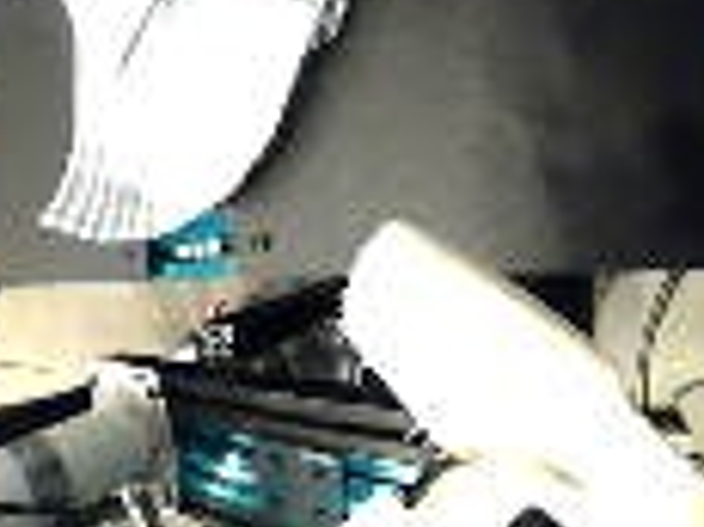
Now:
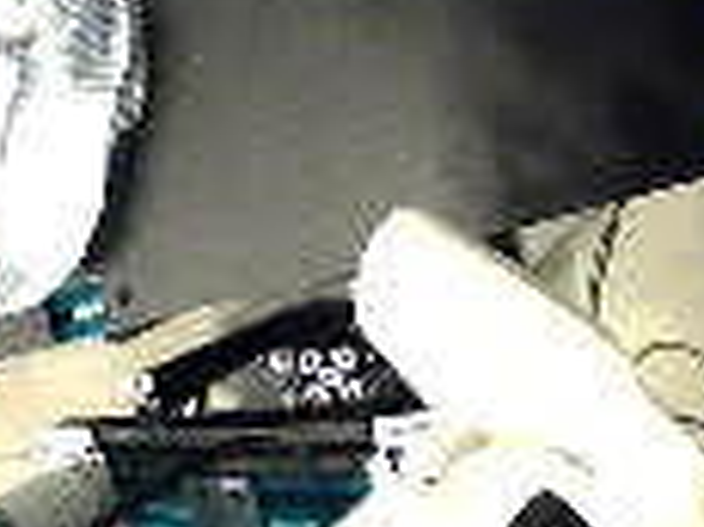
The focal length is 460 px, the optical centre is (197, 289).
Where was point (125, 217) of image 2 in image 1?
[290, 151]
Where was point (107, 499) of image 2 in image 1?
[161, 448]
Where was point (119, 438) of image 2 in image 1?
[188, 386]
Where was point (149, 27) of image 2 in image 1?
out of view
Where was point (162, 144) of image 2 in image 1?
[353, 76]
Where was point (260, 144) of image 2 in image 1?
[487, 104]
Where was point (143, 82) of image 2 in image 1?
out of view
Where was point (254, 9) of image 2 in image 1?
out of view
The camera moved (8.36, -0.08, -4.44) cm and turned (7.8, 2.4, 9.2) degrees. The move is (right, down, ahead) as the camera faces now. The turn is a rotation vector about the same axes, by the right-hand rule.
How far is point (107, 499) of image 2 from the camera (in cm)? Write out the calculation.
Same point in image 1: (161, 448)
Lens distortion: too large to triangulate
Depth ≈ 52.8 cm
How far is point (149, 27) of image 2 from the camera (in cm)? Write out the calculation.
Same point in image 1: out of view, so can't triangulate
Depth ≈ 29.1 cm
